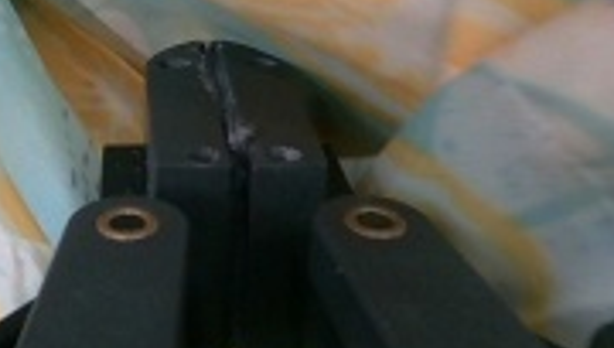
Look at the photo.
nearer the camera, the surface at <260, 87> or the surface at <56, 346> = the surface at <56, 346>
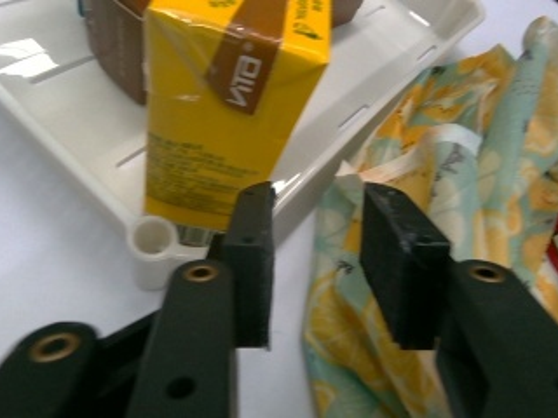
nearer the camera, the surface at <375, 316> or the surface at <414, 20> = the surface at <375, 316>
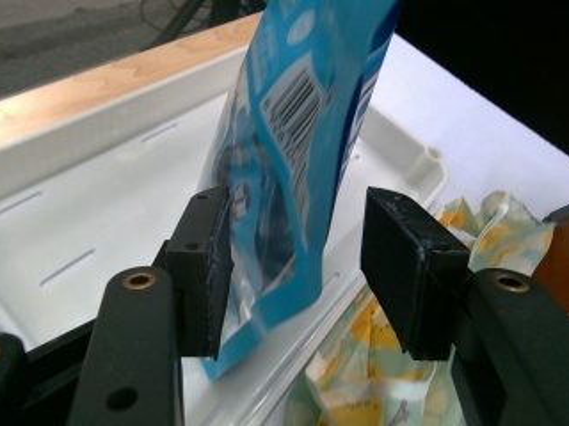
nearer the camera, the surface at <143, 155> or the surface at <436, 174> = the surface at <143, 155>
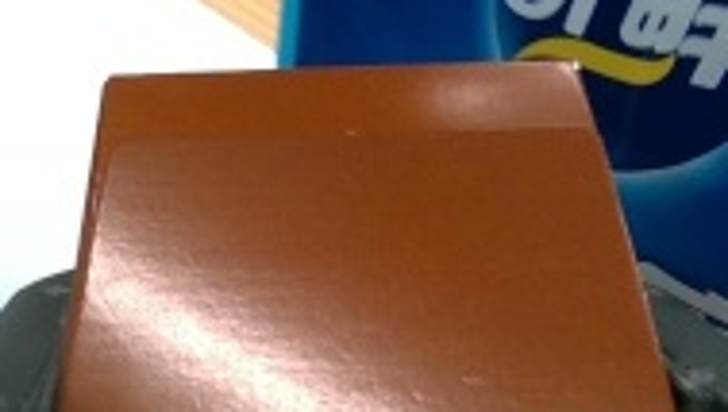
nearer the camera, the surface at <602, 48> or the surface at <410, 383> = the surface at <410, 383>
